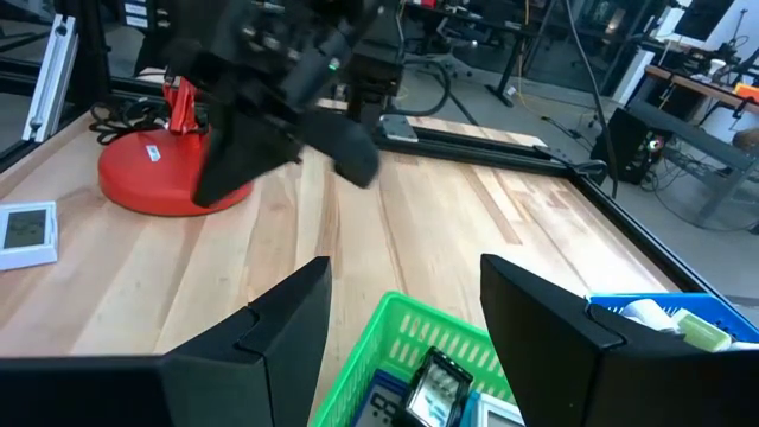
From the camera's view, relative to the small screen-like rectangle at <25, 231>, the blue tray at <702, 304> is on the right.
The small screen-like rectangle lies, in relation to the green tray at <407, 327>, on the left side of it in the image.
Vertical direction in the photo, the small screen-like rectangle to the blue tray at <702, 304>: down.
